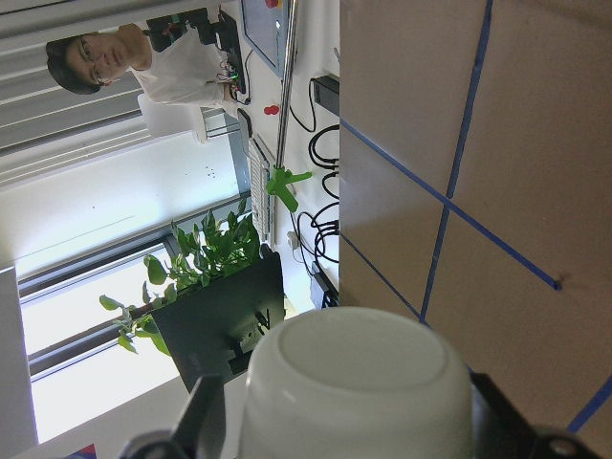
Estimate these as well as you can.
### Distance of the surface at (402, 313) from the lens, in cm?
75.4 cm

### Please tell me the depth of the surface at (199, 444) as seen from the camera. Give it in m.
0.115 m

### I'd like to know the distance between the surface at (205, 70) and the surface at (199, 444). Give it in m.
1.535 m

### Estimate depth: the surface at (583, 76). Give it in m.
0.340 m

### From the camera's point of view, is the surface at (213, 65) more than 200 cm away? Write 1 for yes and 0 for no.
0

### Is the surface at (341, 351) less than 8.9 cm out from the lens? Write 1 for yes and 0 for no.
0

